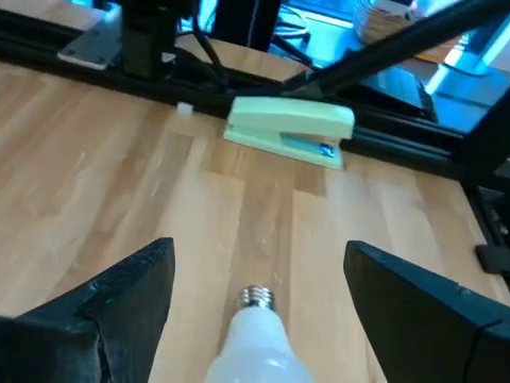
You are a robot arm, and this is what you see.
I'm the arm. In my wrist camera, how far is the bulb located at (256, 360) above or below where I'm pointing? (Unit: mm) Down by 71 mm
how much to nudge the hand left or right for the bulb located at (256, 360)
(Unit: mm) Right by 7 mm
Forward distance along the gripper's pointing direction, fingertips to the bulb located at (256, 360)? (Unit: mm) 27 mm
